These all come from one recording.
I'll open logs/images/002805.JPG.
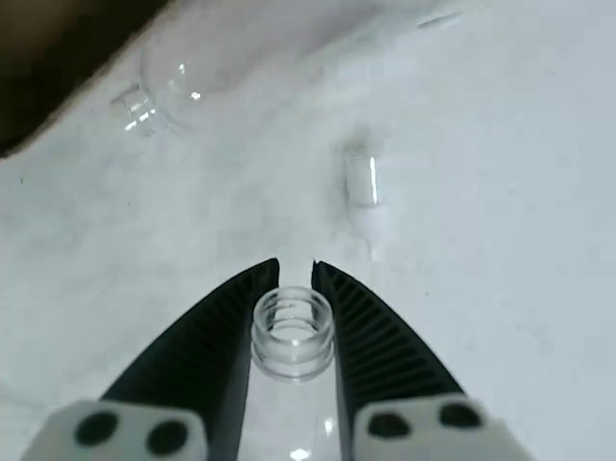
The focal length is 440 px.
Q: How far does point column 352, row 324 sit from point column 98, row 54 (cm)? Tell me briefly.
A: roughly 15.5cm
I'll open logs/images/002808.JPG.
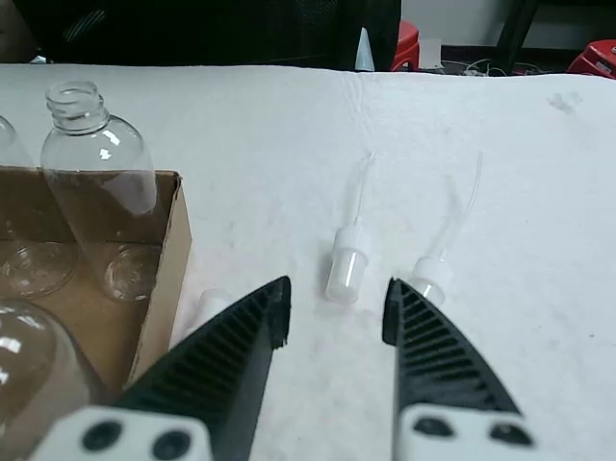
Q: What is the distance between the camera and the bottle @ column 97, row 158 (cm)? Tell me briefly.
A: Somewhere near 17.4cm.
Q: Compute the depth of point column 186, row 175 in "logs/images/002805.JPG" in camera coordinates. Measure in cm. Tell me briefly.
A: Approximately 20.9cm.
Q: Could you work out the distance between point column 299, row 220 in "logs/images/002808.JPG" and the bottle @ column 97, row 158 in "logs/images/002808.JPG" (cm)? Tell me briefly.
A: Straight line: 14.8cm.
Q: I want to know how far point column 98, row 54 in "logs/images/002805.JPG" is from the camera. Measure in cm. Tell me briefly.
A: Approximately 18.3cm.
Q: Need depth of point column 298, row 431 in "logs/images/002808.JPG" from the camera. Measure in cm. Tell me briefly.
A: Around 20.3cm.
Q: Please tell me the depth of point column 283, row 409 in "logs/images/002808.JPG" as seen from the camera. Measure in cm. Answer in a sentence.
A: I'd estimate 21.1cm.
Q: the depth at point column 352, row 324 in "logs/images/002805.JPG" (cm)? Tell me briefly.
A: Roughly 11.1cm.
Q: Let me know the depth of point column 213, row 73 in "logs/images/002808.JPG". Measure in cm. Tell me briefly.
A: Close to 44.6cm.
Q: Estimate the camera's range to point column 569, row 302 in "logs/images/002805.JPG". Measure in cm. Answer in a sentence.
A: It's roughly 29.0cm from the lens.
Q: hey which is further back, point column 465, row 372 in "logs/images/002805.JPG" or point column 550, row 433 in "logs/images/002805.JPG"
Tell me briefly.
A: Point column 550, row 433 in "logs/images/002805.JPG", by depth.
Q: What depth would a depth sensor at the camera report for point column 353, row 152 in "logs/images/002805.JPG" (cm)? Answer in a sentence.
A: I'd say 22.1cm.
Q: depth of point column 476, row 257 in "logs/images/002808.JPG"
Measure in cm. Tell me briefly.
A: 27.8cm, roughly.
